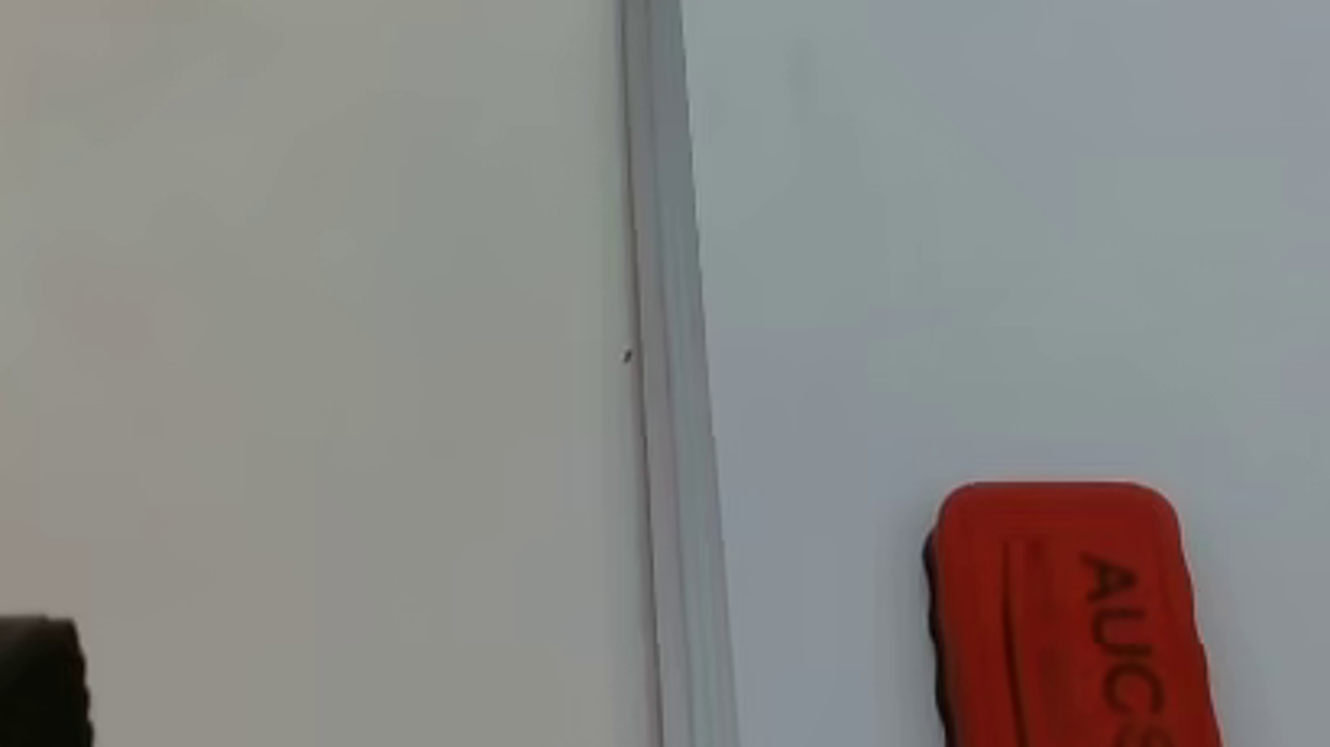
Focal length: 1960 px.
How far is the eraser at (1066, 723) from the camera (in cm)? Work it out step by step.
True span: about 5.7 cm
Edge pixels: (946, 738), (1213, 705)
Apparent span = sqrt((1213 - 946)^2 + (738 - 705)^2) = 269 px
Distance from the camera = focal length * true span / apparent span = 1960 * 5.7 / 269 = 41.5 cm
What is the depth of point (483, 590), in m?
0.45
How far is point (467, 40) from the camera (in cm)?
55.5
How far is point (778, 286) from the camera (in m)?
0.51
